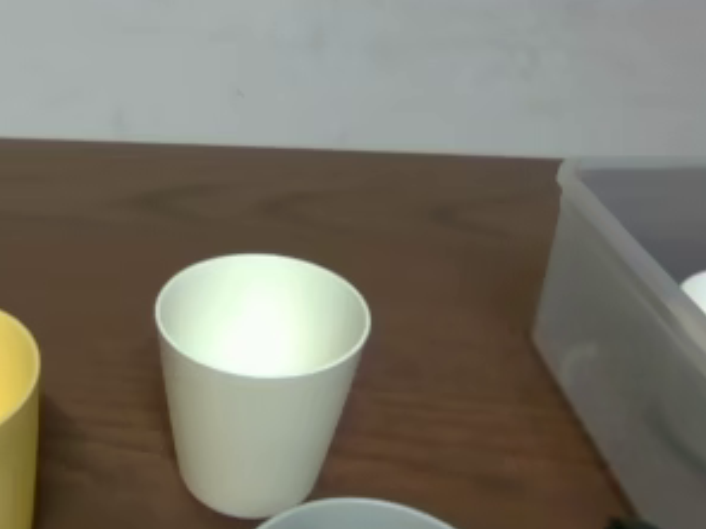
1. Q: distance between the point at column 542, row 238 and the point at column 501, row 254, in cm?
4.1
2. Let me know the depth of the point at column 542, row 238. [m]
0.537
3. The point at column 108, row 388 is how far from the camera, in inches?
13.8
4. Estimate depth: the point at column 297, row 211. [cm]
52.3
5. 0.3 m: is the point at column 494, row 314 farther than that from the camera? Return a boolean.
True
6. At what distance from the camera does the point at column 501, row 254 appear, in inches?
20.1
